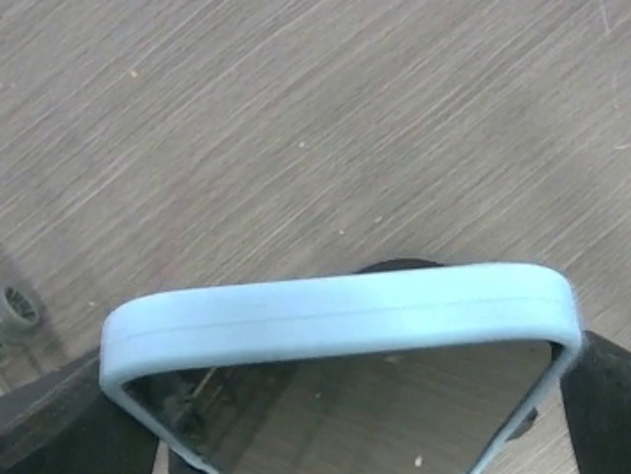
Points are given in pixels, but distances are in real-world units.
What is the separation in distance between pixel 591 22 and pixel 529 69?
46mm

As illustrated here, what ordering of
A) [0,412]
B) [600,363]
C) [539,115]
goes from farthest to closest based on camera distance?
[539,115], [600,363], [0,412]

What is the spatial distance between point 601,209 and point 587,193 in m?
0.012

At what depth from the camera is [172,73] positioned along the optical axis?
1.430 ft

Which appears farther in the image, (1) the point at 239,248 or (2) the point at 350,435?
(1) the point at 239,248

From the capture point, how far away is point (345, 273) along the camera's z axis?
393 mm

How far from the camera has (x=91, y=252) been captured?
42.5 centimetres

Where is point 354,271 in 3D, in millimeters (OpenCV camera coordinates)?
(23, 20, 394)

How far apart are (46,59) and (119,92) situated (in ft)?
0.180

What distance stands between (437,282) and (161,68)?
1.199ft

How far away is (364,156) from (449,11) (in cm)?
10.1

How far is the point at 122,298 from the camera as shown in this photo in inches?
16.36

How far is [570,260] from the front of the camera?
1.214ft

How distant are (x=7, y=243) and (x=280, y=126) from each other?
0.179m

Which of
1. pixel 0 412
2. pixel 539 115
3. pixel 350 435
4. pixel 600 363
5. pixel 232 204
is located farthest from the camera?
pixel 232 204

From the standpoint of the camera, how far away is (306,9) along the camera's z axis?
0.427m

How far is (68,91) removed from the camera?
1.468 feet

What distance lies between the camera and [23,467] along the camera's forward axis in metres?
0.088

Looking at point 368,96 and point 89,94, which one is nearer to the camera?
point 368,96

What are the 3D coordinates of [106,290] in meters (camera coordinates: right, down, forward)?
(-0.121, 0.032, 0.418)

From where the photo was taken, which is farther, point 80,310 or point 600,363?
point 80,310

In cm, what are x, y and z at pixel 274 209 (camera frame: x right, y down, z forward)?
(-2.3, -1.6, 40.8)

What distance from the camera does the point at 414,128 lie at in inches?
15.78
